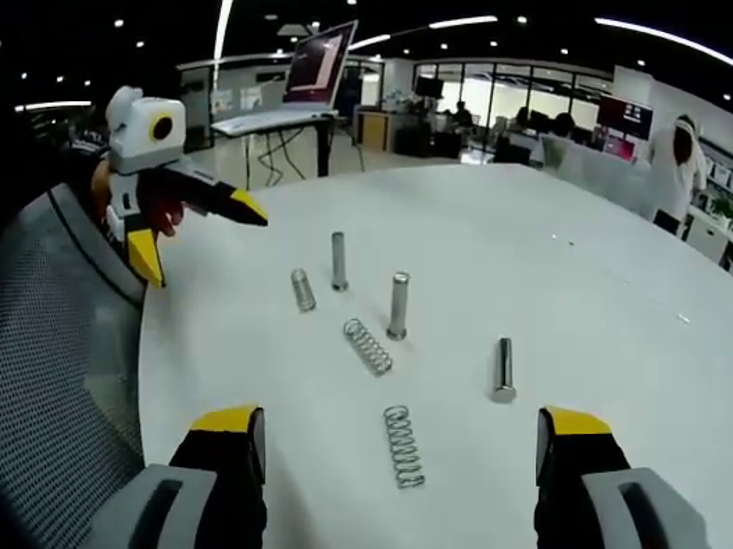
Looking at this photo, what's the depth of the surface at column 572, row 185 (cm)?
85.5cm.
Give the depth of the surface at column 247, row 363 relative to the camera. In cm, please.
Roughly 20.9cm from the viewpoint.
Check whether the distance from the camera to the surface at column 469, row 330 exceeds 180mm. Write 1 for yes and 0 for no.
1
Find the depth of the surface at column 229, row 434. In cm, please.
About 6.6cm from the camera.
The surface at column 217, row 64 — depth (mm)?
The surface at column 217, row 64 sits about 4038mm away.
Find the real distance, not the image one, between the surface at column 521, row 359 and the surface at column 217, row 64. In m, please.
It's about 6.416m.
